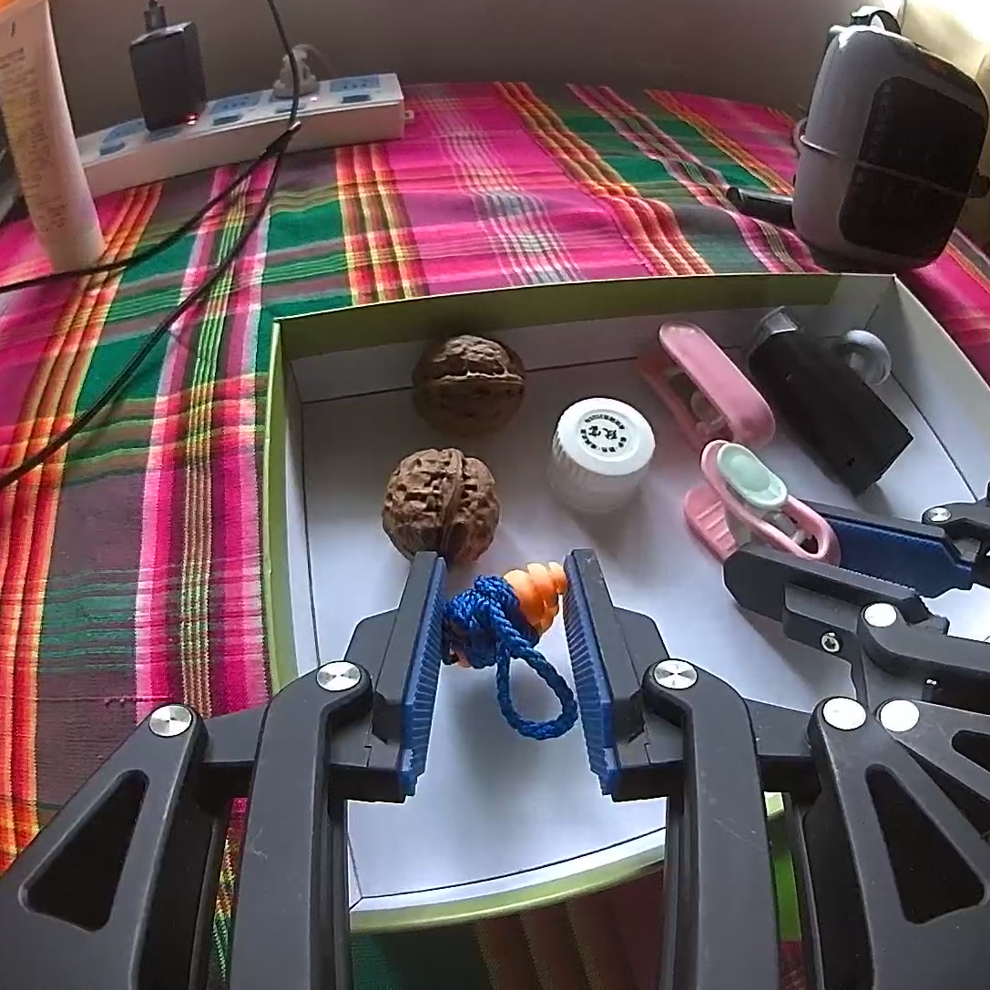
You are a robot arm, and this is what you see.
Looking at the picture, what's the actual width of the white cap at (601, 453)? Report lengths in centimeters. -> I'd say 2.6 cm.
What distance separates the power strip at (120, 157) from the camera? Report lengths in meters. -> I'd estimate 0.262 m.
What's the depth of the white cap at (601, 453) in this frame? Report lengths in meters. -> Roughly 0.144 m.
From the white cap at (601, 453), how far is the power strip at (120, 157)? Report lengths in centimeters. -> Straight line: 33.8 cm.
